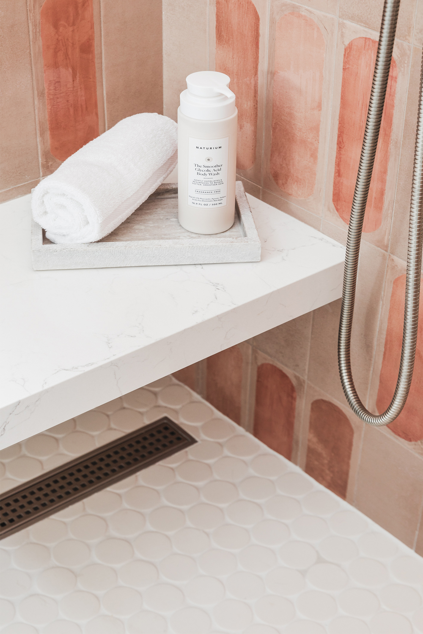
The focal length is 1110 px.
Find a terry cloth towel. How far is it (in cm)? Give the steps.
Position in the image: (106, 179)
Edges: (45, 229), (176, 124)
Size in the image = √((176 − 45)² + (229 − 124)²) = 168 px
Actual size ≈ 19.4 cm
Distance = focal length × actual size / size in the image = 1110 × 19.4 / 168 = 128.2 cm
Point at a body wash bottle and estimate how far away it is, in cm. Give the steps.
Position in the image: (207, 154)
Edges: (205, 233), (208, 70)
Size in the image = √((208 − 205)² + (233 − 70)²) = 163 px
Actual size ≈ 18.4 cm
Distance = focal length × actual size / size in the image = 1110 × 18.4 / 163 = 125.3 cm
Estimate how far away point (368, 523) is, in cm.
149.6
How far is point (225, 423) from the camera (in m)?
1.680
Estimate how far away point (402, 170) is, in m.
1.237
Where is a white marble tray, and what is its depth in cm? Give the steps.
Position in the image: (155, 239)
Edges: (34, 253), (256, 230)
Size in the image = √((256 − 34)² + (253 − 230)²) = 223 px
Actual size ≈ 26.0 cm
Distance = focal length × actual size / size in the image = 1110 × 26.0 / 223 = 129.4 cm
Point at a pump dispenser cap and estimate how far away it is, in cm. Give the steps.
Position in the image: (207, 96)
Edges: (181, 94), (234, 99)
Size in the image = √((234 − 181)² + (99 − 94)²) = 53 px
Actual size ≈ 6.0 cm
Distance = focal length × actual size / size in the image = 1110 × 6.0 / 53 = 125.7 cm
